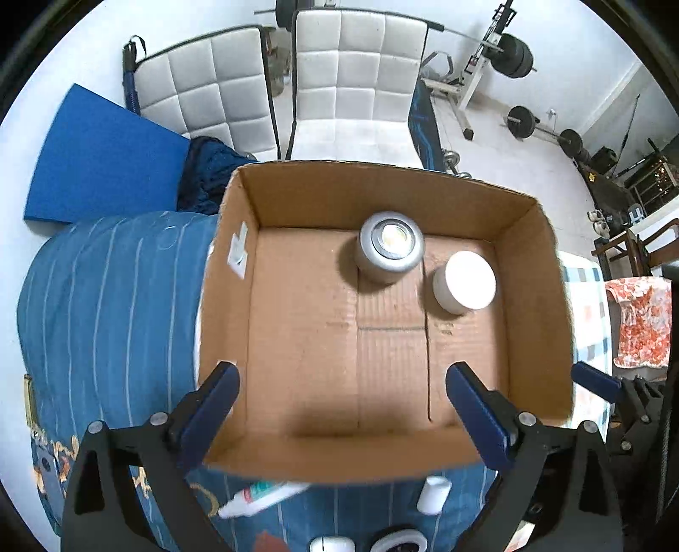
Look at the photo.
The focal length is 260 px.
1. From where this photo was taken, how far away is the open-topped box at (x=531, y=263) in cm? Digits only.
24.8
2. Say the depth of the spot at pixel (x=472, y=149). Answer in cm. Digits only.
134.2
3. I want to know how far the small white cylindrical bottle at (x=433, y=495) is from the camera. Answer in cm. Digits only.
21.4
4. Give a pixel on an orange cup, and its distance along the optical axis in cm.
Not in frame
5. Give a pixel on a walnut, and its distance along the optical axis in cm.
Not in the image
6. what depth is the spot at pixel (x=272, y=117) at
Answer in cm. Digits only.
60.9
